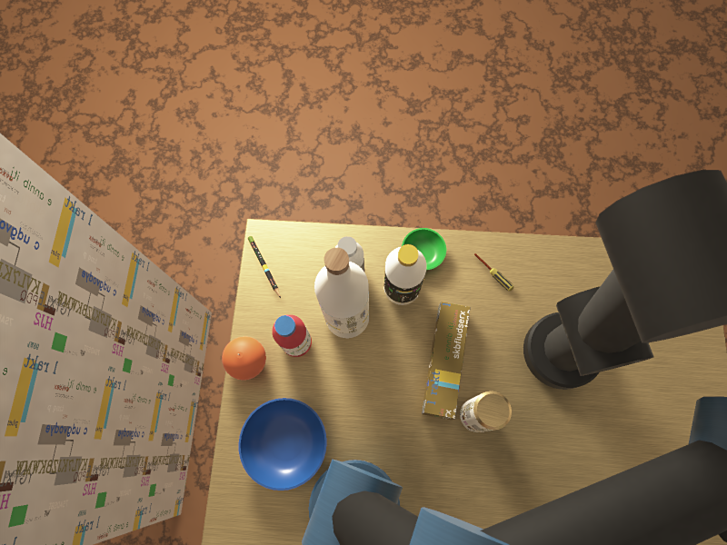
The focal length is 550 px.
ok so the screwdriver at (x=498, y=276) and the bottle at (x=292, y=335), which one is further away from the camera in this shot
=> The screwdriver
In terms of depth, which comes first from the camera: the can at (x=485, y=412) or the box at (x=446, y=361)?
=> The can
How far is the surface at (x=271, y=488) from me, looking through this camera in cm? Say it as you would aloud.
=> Eighty-two centimetres
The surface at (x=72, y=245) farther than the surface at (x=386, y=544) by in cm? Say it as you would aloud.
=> Forty-three centimetres
